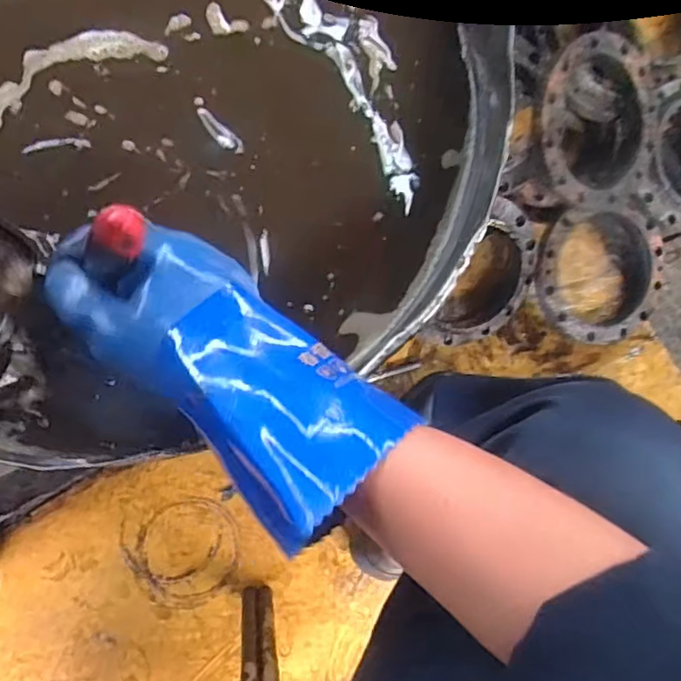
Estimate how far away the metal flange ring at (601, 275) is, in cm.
85.8
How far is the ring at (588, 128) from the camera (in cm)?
77.8
